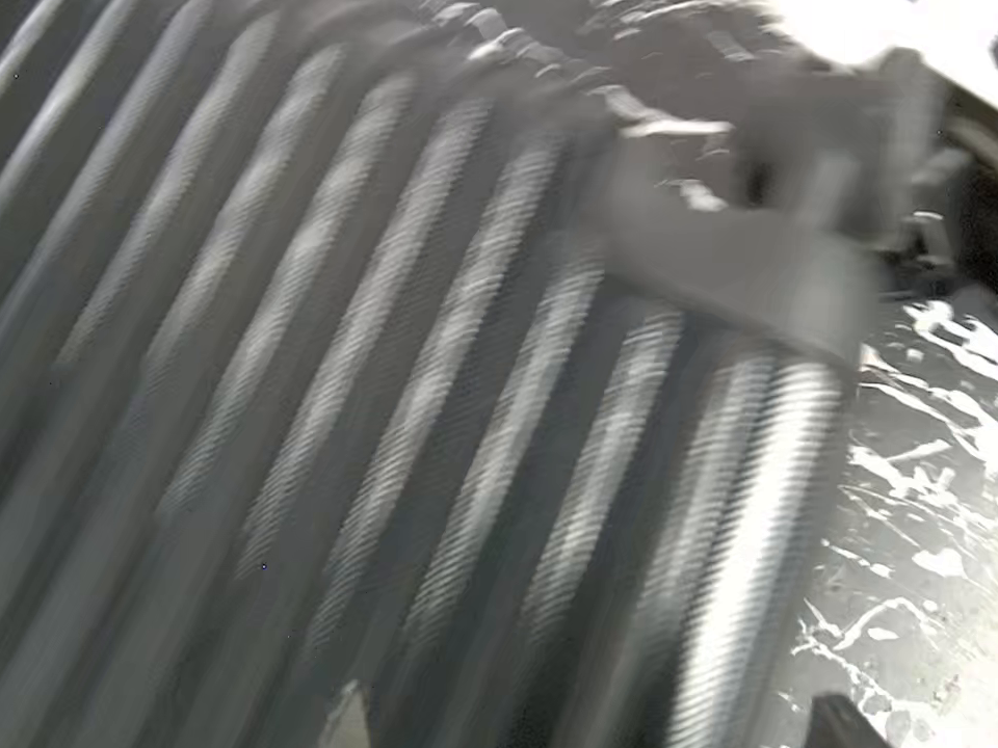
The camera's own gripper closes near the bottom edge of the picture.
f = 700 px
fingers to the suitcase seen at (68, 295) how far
155 mm
